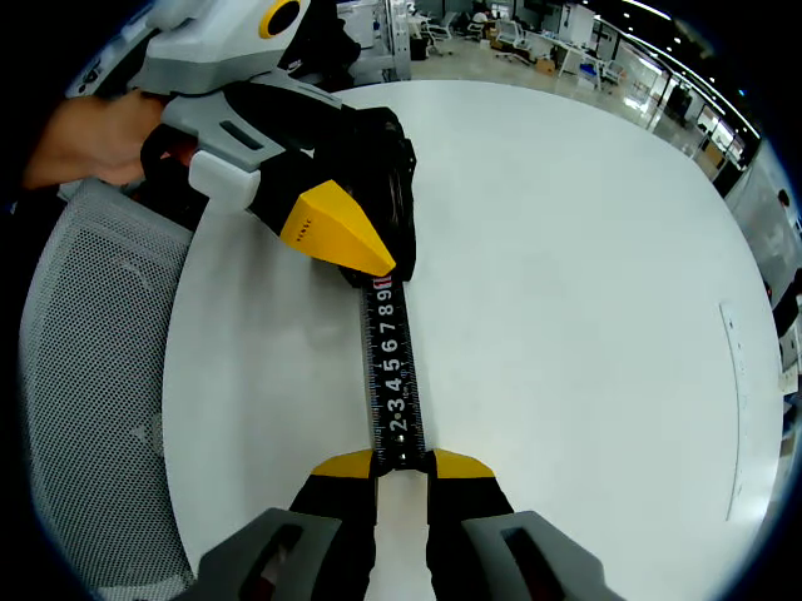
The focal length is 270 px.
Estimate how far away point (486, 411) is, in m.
0.127
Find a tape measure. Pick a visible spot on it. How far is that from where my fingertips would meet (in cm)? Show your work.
Where the fingertips would meet: at (412, 440), depth ≈ 12.5 cm
Tape measure: at (391, 378), depth ≈ 11.5 cm
Forward = object depth − fingertip depth = 11.5 − 12.5 = -1.0 cm
Right of the fingertips ≈ -1.0 cm
Down from the fingertips ≈ -3.5 cm
Straight-line distance = √(forward² + right² + down²) = √((-1.0)² + (-1.0)² + (-3.5)²) = 3.8 cm
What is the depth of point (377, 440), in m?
0.105
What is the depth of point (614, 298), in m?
0.141
